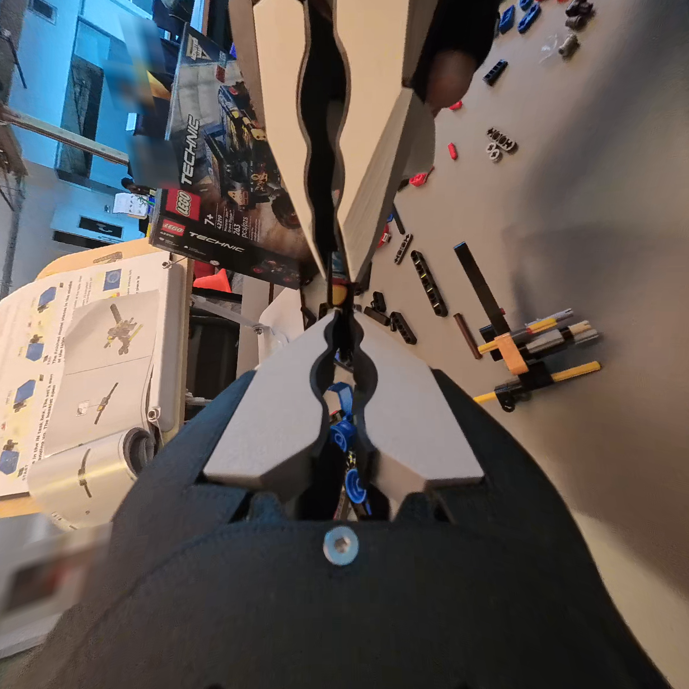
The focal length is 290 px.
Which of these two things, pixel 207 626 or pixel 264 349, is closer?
pixel 207 626

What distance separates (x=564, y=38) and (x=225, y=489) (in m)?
0.318

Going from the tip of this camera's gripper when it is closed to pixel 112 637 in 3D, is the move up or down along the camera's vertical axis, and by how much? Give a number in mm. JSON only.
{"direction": "down", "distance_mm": 56}

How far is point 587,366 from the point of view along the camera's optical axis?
0.529ft

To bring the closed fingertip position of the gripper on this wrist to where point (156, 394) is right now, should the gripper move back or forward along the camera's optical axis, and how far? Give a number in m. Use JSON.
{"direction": "forward", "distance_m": 0.155}

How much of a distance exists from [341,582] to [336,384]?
0.286 metres

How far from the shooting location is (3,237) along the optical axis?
494.2 centimetres

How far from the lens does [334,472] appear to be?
1.038 ft

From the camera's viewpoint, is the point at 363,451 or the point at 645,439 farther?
the point at 645,439

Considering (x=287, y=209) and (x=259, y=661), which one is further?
(x=287, y=209)

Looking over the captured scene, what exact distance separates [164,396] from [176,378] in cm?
2.8

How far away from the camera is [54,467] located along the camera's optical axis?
11.25 inches

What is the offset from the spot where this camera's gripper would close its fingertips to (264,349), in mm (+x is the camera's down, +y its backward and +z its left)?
(24, -375, 146)

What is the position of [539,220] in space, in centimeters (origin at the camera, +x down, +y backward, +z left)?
(-8.3, -19.4, -13.1)

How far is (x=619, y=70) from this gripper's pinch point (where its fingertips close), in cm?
21.6

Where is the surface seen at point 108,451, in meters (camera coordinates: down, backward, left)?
(0.099, -0.268, 0.219)

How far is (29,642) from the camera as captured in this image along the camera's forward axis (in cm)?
400.5

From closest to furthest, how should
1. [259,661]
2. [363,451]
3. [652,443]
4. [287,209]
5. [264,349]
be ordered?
1. [259,661]
2. [363,451]
3. [652,443]
4. [287,209]
5. [264,349]

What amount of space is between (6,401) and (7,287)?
712.6 cm

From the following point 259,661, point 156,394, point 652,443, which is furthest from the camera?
point 156,394

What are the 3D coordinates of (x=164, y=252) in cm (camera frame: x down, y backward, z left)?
(-12.5, -39.4, 24.5)

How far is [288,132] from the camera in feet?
0.368

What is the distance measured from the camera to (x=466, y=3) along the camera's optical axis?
0.301ft

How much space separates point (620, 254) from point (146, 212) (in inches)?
200.57

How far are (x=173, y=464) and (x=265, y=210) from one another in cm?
35.6

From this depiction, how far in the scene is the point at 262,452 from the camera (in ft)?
0.226

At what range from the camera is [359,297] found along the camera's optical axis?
33.6 cm
